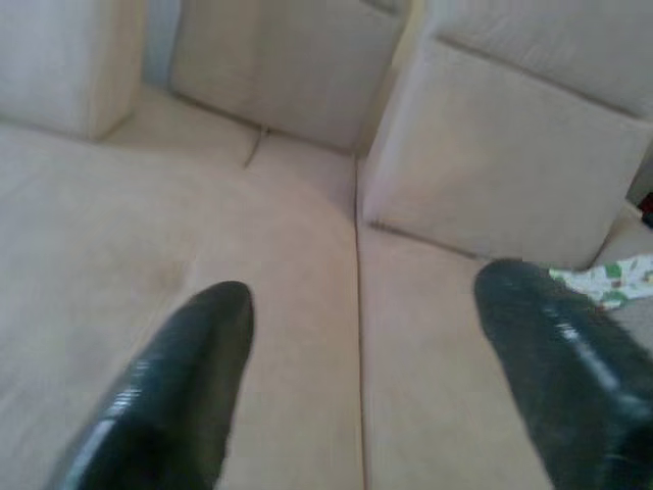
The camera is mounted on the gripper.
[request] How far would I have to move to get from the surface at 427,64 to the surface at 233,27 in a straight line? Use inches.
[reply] 19.3
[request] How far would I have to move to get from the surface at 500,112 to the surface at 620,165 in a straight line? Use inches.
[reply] 11.9
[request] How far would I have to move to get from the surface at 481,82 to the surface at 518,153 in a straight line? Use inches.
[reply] 6.6
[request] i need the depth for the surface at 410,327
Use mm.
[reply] 709
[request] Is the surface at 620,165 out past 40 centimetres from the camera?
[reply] Yes.
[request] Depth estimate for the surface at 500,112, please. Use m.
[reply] 0.854
